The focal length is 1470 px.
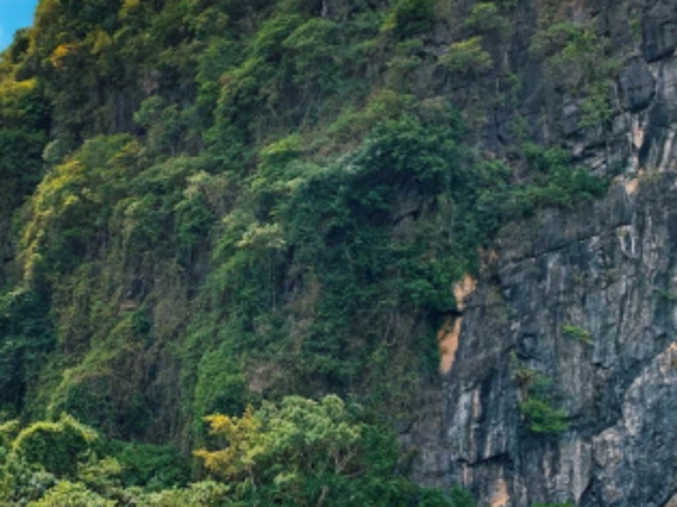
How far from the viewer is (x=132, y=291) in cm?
5002

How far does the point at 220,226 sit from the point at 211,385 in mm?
6001

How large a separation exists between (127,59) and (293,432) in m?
21.5

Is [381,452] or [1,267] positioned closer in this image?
[381,452]

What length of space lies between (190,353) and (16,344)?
7851 mm

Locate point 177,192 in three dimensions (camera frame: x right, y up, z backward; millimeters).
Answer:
(-5458, 2079, -49607)

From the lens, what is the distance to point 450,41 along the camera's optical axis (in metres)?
47.7

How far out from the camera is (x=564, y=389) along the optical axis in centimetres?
4255

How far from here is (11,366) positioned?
51.1 metres

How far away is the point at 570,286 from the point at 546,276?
76cm

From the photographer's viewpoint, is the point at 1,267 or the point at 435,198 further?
the point at 1,267

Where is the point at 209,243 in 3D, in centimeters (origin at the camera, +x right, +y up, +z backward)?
(-425, 32, -4829)

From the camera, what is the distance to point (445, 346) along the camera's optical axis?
44.0 metres

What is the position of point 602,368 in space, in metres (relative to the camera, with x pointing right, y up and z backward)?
(7.42, -3.25, -42.37)

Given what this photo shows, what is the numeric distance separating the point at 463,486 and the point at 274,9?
1899 cm

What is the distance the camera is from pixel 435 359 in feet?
144

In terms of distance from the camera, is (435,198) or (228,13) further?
(228,13)

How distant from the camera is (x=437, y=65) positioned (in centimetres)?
4696

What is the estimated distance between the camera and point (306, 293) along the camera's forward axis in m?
45.3

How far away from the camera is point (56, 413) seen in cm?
4681

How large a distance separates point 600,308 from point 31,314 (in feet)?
67.4
